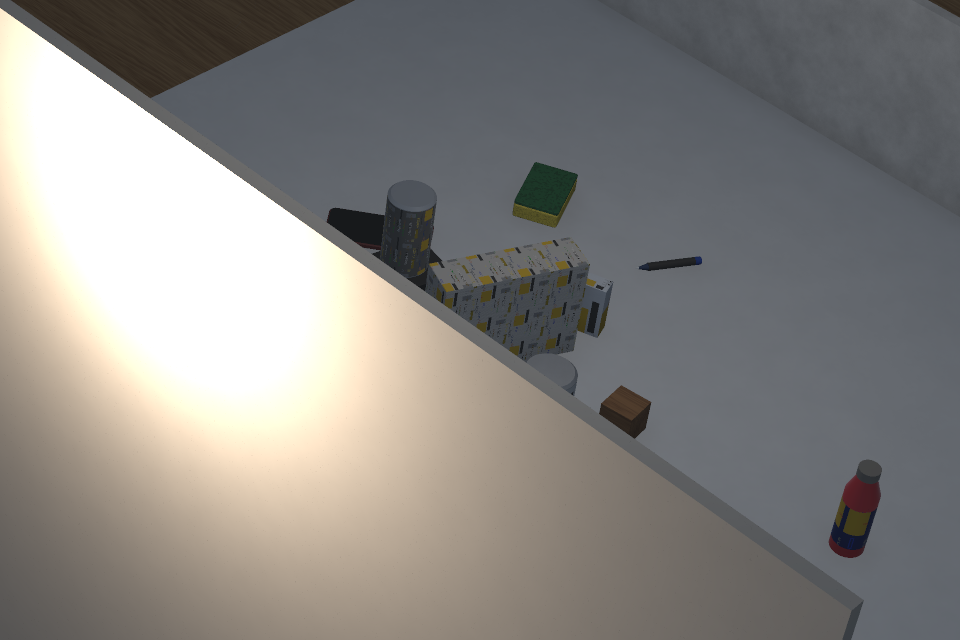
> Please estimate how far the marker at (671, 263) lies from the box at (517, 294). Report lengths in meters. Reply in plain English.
Taking depth into account, the marker at (671, 263) and the box at (517, 294) are 0.36 m apart.
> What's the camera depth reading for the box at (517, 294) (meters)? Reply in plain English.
Along the camera's viewing axis, the box at (517, 294) is 3.21 m out.
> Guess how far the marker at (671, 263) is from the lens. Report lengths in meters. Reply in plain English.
The marker at (671, 263) is at a depth of 3.49 m.
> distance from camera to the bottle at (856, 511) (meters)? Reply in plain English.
In this image, the depth of the bottle at (856, 511) is roughly 3.04 m.
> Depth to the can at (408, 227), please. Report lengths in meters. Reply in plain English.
In camera coordinates, the can at (408, 227) has a depth of 3.20 m.
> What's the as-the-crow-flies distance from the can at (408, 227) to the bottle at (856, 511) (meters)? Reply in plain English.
distance from the can at (408, 227) to the bottle at (856, 511) is roughly 0.69 m
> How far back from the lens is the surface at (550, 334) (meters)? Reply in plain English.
The distance between the lens and the surface at (550, 334) is 3.29 m.
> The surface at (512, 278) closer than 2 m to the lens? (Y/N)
N.
